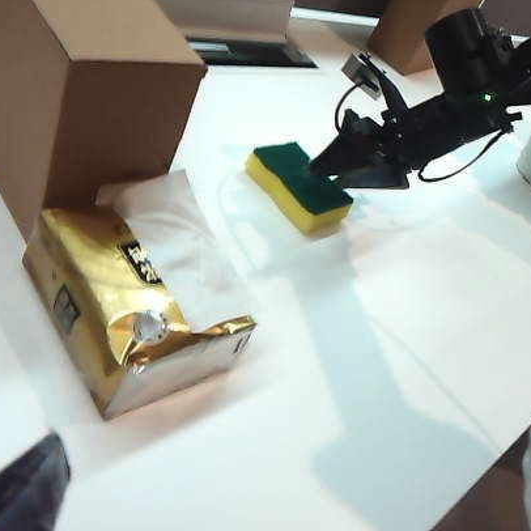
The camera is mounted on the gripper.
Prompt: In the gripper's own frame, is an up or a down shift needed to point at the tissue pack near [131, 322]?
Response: down

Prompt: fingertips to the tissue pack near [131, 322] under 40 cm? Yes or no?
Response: yes

